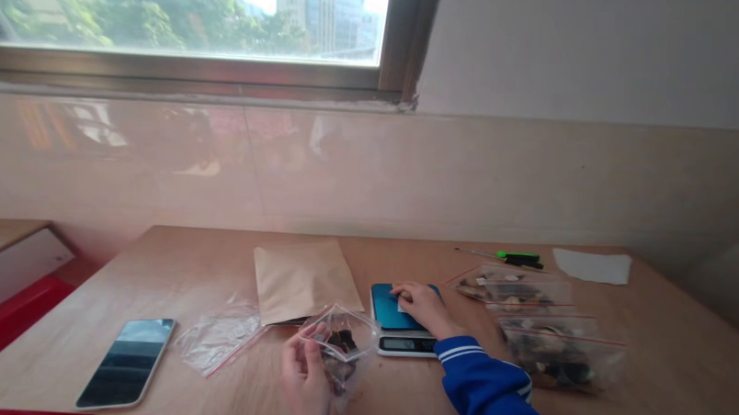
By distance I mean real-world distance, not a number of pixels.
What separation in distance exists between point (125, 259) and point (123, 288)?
0.120 meters

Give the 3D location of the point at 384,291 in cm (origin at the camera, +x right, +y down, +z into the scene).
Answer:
(2.7, 21.0, 52.3)

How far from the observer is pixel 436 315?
0.399m

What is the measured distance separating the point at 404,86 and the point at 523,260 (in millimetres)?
534

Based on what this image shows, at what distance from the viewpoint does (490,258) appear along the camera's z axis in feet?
2.280

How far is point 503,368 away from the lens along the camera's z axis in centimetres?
31.3

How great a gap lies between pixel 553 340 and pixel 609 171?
0.487 m

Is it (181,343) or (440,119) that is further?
(440,119)

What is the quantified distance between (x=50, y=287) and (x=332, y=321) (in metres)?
0.838

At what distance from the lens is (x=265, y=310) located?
17.48 inches

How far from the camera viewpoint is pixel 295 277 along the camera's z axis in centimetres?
51.2

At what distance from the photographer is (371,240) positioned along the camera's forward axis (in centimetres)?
77.9

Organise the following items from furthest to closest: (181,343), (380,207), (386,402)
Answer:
(380,207) > (181,343) > (386,402)

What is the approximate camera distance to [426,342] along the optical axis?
1.426 feet

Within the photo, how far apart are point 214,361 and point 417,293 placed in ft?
1.103

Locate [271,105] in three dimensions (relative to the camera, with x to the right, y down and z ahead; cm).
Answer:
(-18.1, -23.9, 57.8)

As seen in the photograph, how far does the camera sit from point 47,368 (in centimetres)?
33.0

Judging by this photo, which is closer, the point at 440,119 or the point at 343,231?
the point at 440,119

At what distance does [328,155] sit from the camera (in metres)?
0.670

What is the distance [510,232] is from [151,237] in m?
0.891

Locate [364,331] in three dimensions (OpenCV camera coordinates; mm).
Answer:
(-6, 220, 360)

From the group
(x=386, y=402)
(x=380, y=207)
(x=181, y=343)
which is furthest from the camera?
(x=380, y=207)
